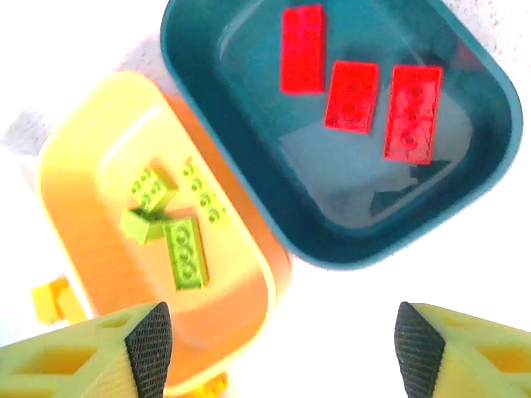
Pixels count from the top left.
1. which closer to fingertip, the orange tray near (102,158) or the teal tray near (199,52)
Pretty sure it's the teal tray.
